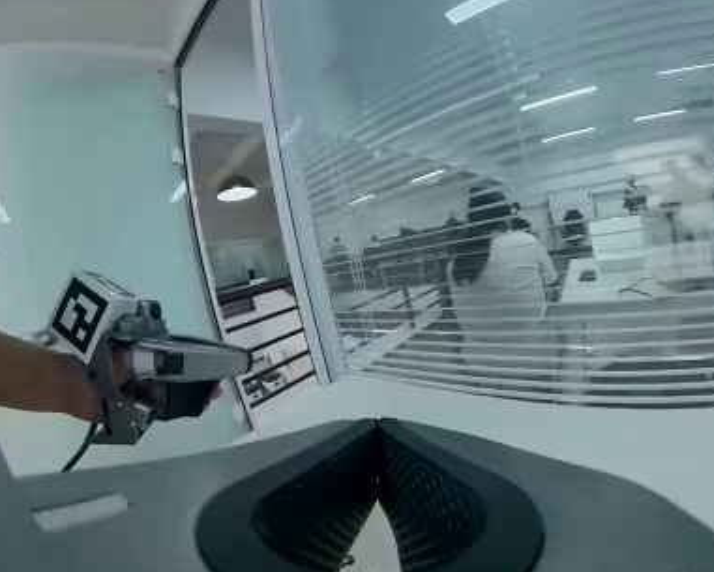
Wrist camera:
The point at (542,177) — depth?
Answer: 34.3 centimeters
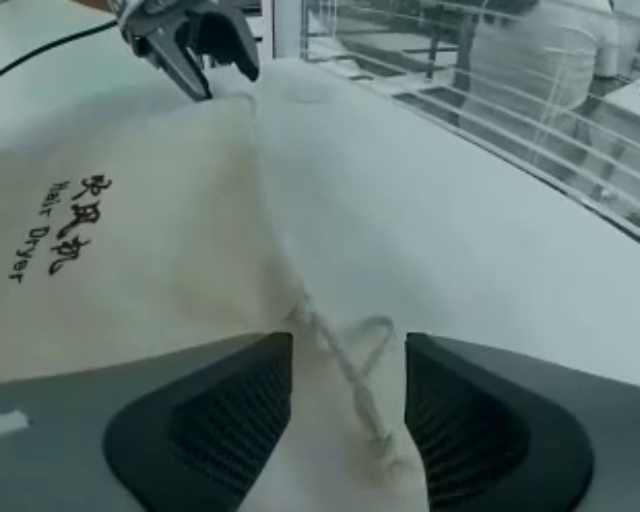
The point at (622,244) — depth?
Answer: 21.0 centimeters
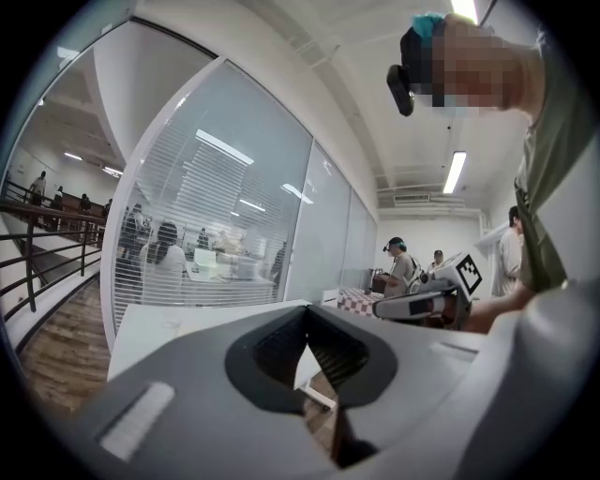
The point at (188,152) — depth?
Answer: 54.9 centimeters
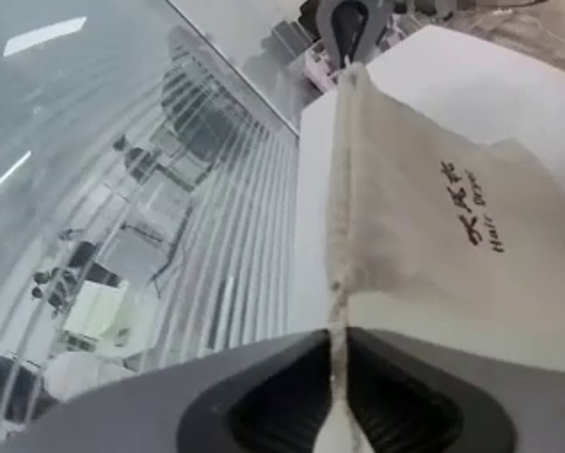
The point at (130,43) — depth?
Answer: 45.9 centimeters
